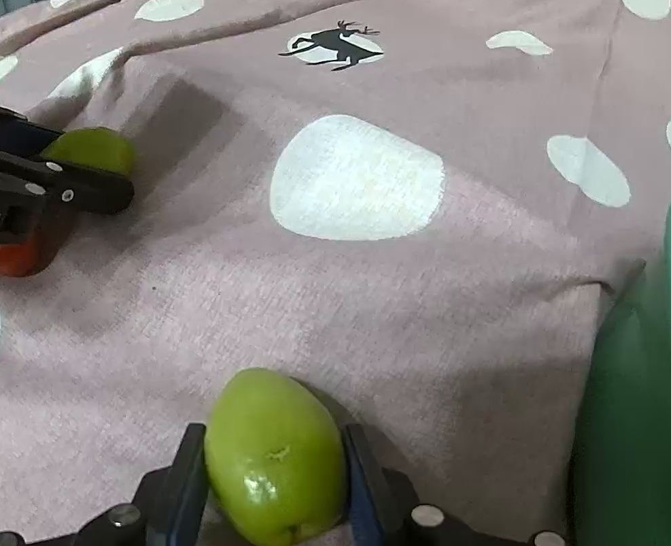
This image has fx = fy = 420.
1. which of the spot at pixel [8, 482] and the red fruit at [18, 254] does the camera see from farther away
The red fruit at [18, 254].
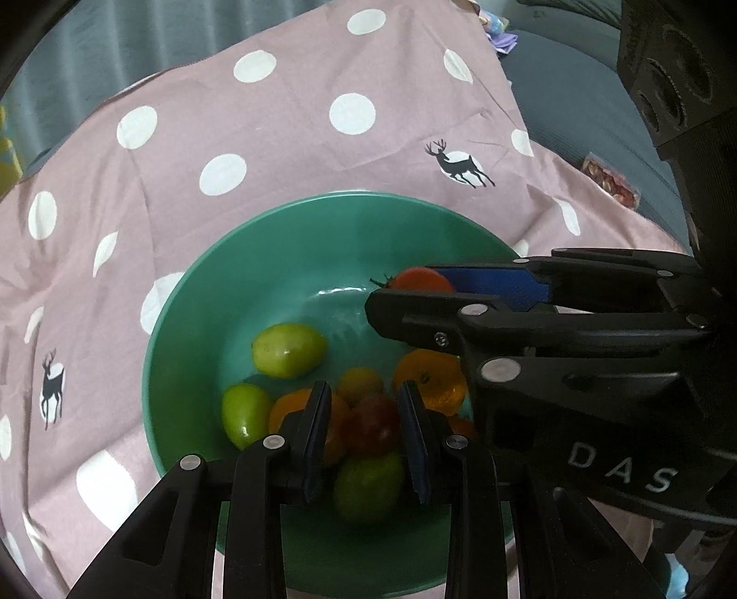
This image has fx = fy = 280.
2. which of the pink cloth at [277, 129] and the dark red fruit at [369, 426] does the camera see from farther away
The pink cloth.
